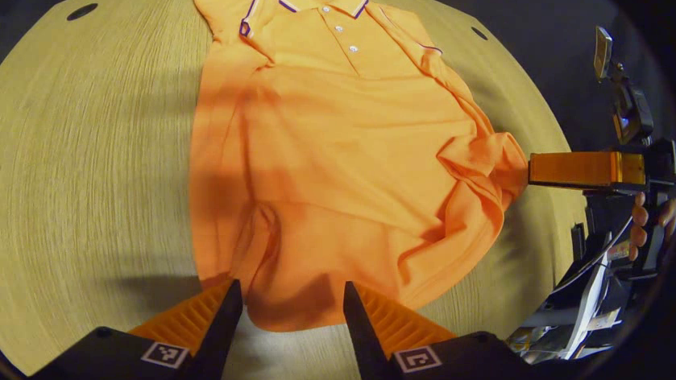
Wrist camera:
Question: Give the depth of pixel (400, 104) relative to the camera.
Answer: Approximately 233 mm

Question: Let me know the depth of pixel (454, 216).
Answer: Approximately 206 mm

Question: Who's farther from the camera here, pixel (435, 18) or pixel (335, 353)?
Answer: Pixel (435, 18)

Question: i need the depth for pixel (85, 126)
Answer: Approximately 123 mm

Question: From the viewpoint of this shot, is pixel (327, 261) under 100 mm away? (Y/N)
Answer: N

